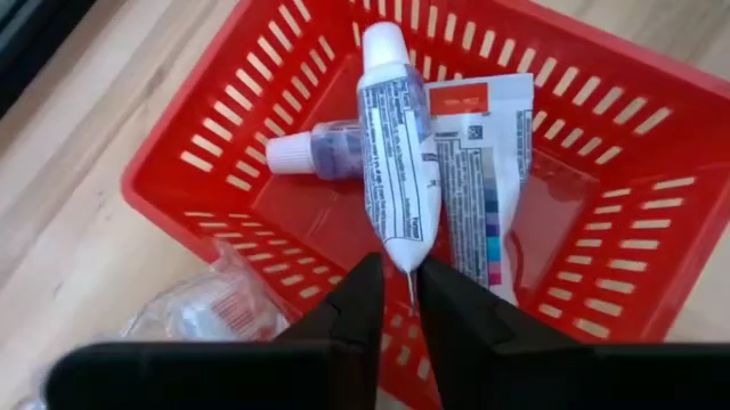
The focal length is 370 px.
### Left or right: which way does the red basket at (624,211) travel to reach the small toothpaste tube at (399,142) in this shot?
Left.

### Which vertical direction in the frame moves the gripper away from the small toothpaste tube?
Down.

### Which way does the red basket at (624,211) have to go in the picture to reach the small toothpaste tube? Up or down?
Up.

